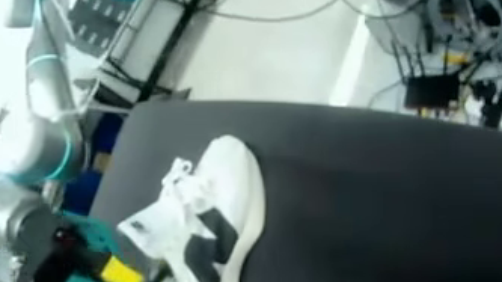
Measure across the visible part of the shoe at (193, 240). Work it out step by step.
Actual size ≈ 15.0 cm
Opposite edges: (124, 221), (246, 255)
Apparent size = sqrt((246 - 124)^2 + (255 - 221)^2) = 127 px
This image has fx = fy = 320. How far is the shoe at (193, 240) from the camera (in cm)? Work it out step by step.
Distance = focal length * actual size / apparent size = 320 * 15.0 / 127 = 37.8 cm
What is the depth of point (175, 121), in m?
0.71
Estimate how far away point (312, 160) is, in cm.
37.2
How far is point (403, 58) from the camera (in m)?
0.95
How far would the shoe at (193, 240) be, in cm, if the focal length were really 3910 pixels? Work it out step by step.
Distance = focal length * actual size / apparent size = 3910 * 15.0 / 127 = 461.8 cm
